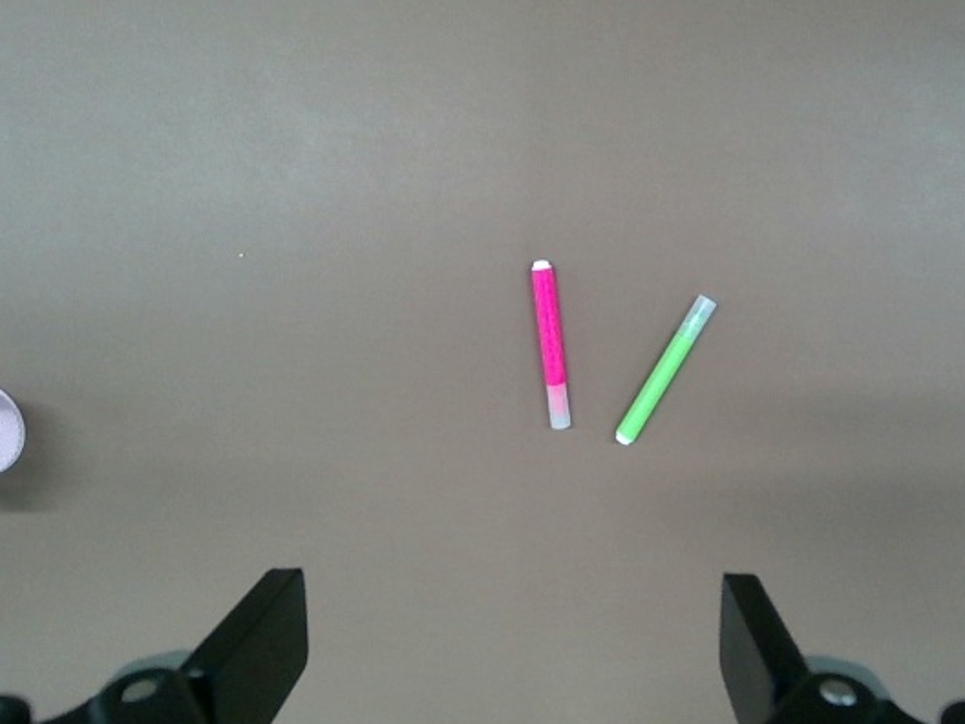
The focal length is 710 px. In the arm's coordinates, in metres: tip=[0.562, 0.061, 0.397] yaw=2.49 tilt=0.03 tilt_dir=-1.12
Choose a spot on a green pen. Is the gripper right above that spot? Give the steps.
Green pen: pixel (682, 340)
Where the gripper would land: (562, 359)
Error right in the picture ≈ 0.094 m
Error up in the picture ≈ 0.014 m
Picture right, in the arm's axes = (cos(yaw), sin(yaw)) = (cos(2.49), sin(2.49)) = (-0.795, 0.606)
Picture up, in the arm's axes = (-sin(yaw), cos(yaw)) = (-0.606, -0.795)
Move = error right * picture right + error up * picture up = 0.094 * (-0.795, 0.606) + 0.014 * (-0.606, -0.795) = (-0.083, 0.046) m
Goal = tip + move = (0.562, 0.061) + (-0.083, 0.046) = (0.479, 0.107) m
Length of the move = sqrt((-0.083)^2 + 0.046^2) = 0.095 m
Lined up (within 0.02 m)? 0.095 >= 0.02, so no
